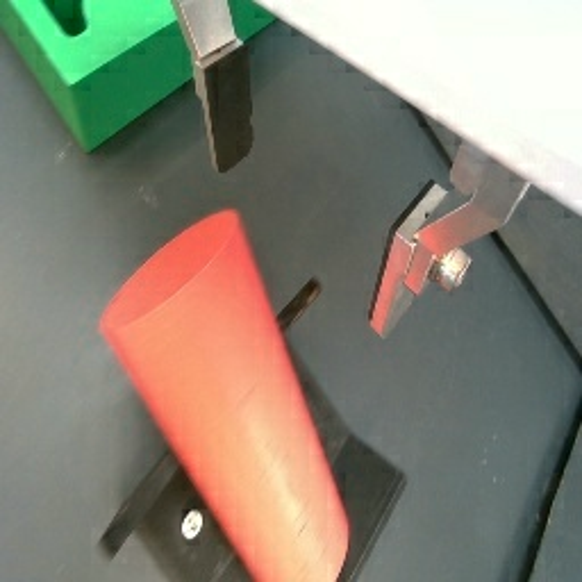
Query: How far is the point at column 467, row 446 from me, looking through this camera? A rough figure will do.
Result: 27 cm
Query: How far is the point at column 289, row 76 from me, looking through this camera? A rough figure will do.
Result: 29 cm
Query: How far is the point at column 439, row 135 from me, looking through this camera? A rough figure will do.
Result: 32 cm
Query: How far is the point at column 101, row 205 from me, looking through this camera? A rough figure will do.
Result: 22 cm
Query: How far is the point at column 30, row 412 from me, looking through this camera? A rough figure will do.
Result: 19 cm
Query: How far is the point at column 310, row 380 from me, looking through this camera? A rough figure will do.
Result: 23 cm
